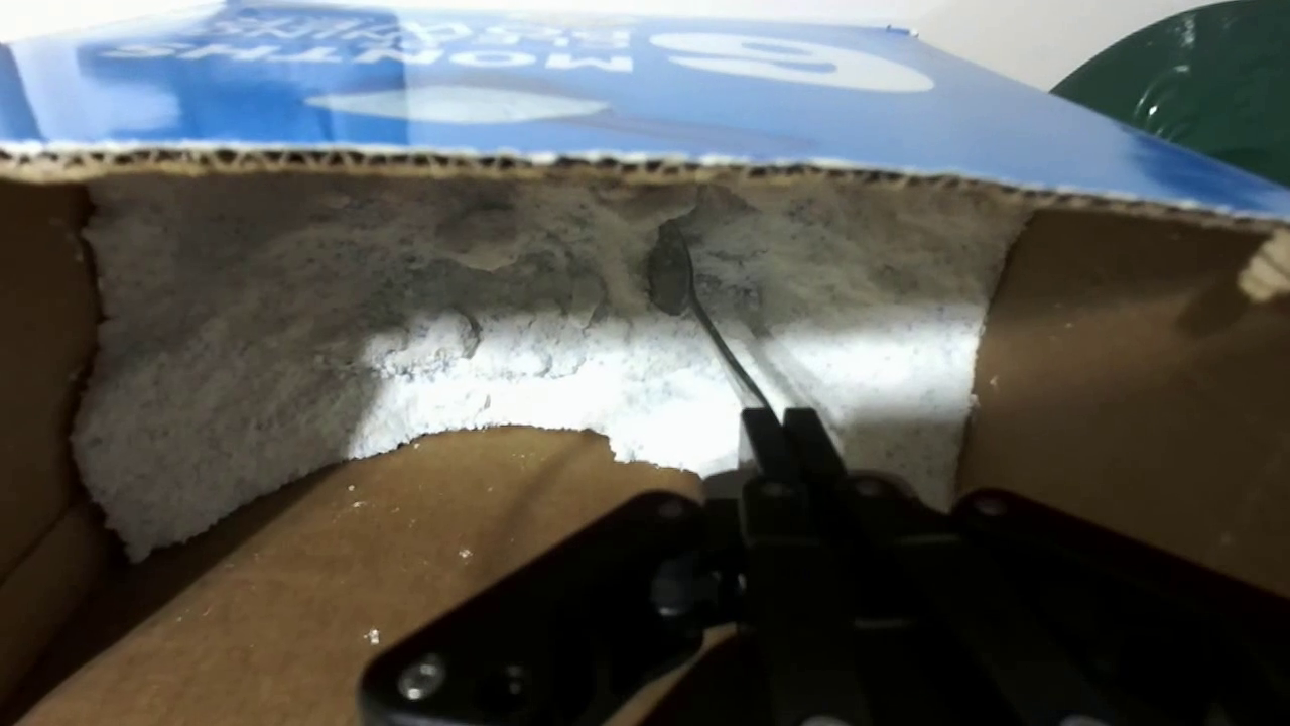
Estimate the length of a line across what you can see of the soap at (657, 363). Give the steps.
Actual size ≈ 28.6 cm
Opposite edges: (94, 368), (974, 361)
Size in the image = √((974 - 94)² + (368 - 361)²) = 880 px
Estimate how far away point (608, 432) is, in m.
0.312
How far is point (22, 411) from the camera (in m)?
0.203
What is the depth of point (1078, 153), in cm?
13.4
